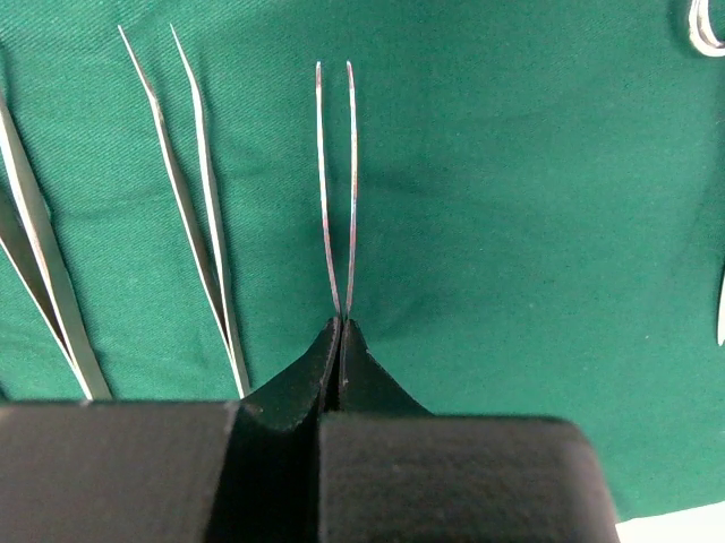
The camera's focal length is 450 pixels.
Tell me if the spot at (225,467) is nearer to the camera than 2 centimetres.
No.
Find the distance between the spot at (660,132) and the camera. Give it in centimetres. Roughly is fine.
Somewhere near 14 centimetres.
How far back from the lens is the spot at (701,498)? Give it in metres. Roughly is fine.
About 0.25 metres from the camera.
